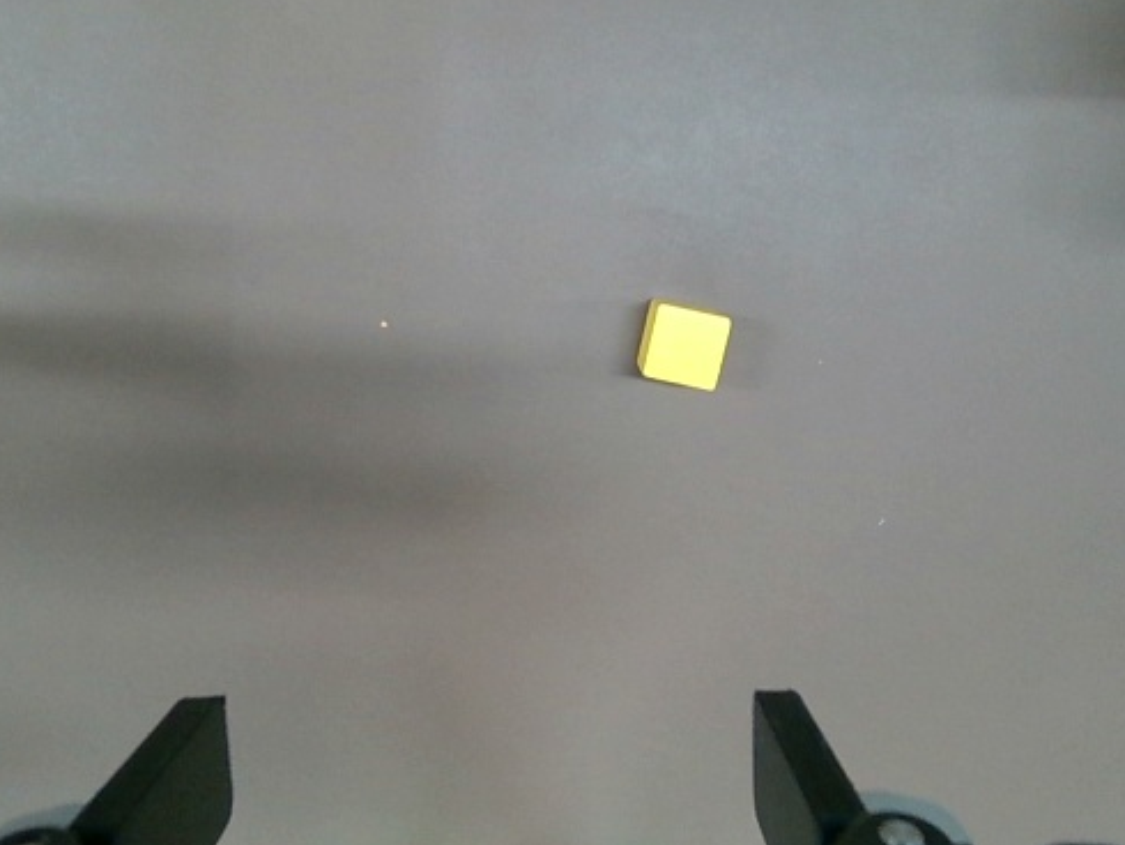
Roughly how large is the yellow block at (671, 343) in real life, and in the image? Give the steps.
True size: about 5.5 cm
Edge pixels: (641, 337), (722, 355)
Size in the image = sqrt((722 - 641)^2 + (355 - 337)^2) = 83 px
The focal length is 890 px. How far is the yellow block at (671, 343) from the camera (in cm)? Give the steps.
Distance from the camera = focal length * true size / size in the image = 890 * 5.5 / 83 = 59.0 cm
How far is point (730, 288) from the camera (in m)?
0.626
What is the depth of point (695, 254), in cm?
62.3
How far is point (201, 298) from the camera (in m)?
0.636
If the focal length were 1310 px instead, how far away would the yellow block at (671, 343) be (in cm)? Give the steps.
Distance from the camera = focal length * true size / size in the image = 1310 * 5.5 / 83 = 86.8 cm
